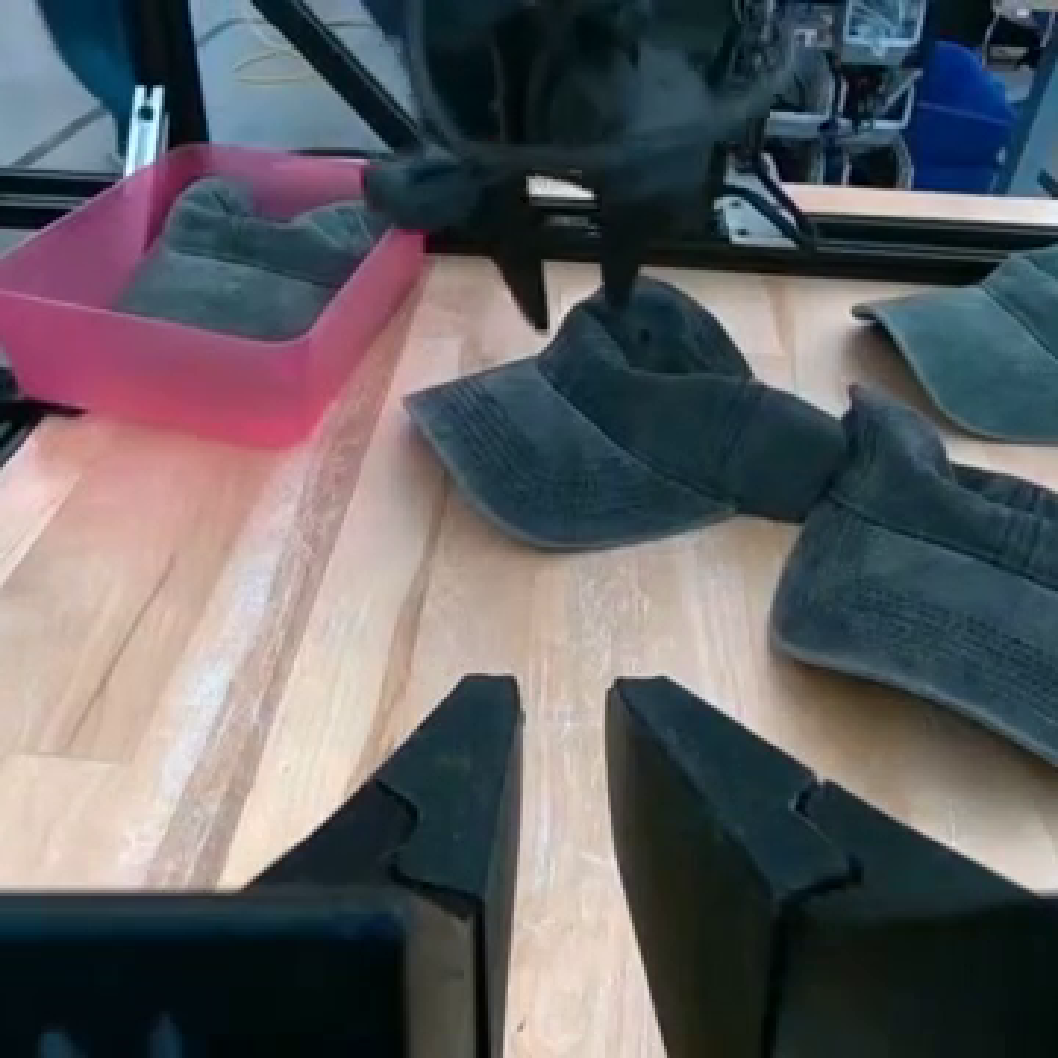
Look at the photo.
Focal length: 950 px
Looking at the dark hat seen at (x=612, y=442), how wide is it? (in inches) Around 5.5 inches.
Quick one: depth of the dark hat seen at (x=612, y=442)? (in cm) Around 45.7 centimetres.
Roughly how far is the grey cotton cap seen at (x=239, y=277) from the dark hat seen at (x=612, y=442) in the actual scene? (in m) Around 0.276 metres.
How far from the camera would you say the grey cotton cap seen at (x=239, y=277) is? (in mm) Around 591 millimetres.
